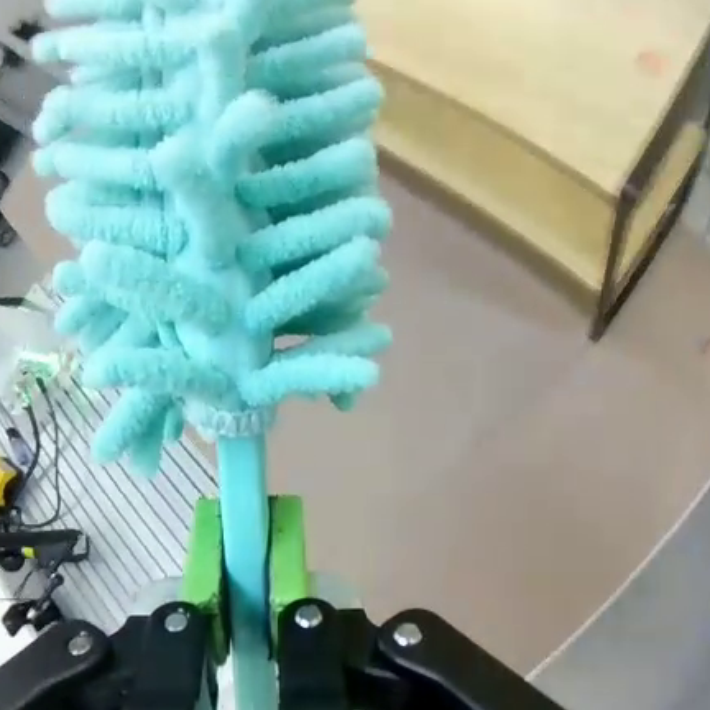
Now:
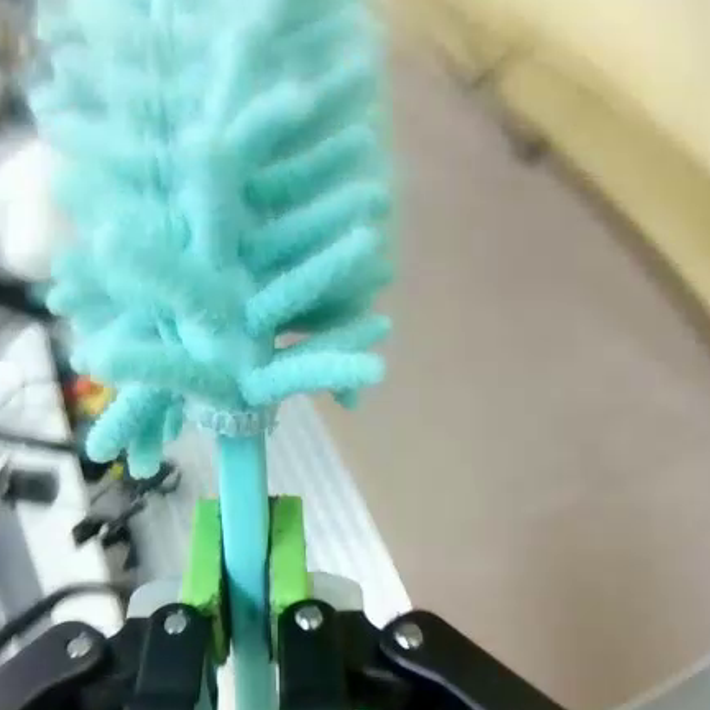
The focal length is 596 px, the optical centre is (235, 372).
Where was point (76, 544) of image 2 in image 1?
[10, 633]
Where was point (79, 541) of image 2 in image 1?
[13, 630]
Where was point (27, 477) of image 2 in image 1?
out of view
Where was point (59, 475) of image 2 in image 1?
out of view
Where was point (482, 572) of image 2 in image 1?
[392, 554]
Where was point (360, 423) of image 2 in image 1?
hidden
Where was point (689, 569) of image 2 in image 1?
[592, 493]
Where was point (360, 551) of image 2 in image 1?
hidden
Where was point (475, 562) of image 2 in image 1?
[383, 546]
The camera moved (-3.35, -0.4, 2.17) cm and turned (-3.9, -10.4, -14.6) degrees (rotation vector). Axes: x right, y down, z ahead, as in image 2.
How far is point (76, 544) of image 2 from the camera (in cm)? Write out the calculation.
In image 1: (10, 633)
Lens distortion: too large to triangulate
Depth ≈ 103.9 cm
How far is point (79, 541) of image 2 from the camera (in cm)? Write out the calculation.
In image 1: (13, 630)
Lens distortion: too large to triangulate
Depth ≈ 103.5 cm
